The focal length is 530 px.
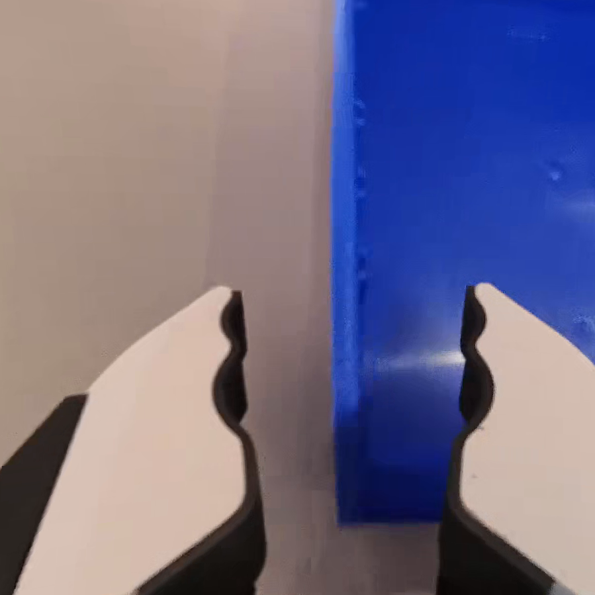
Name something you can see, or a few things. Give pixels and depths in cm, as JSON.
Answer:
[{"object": "grey counter", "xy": [34, 140], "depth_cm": 23.8}, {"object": "open-topped blue plastic bin", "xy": [346, 175], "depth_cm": 11.7}]

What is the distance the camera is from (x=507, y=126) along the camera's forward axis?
24.5cm

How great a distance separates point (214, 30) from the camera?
0.270 meters

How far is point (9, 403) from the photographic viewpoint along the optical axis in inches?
7.47

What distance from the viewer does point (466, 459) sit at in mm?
74

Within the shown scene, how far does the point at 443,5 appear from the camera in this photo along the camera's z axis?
28.0 centimetres

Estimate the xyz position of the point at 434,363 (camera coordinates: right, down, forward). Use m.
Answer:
(0.053, 0.025, 0.194)

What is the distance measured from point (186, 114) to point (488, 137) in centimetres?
13.6

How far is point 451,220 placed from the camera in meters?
0.222

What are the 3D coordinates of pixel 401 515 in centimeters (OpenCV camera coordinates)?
(2.6, 5.2, 12.3)

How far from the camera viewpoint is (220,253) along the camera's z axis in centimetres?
21.6

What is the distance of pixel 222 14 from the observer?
0.275 m

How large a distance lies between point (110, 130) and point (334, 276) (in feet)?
0.558
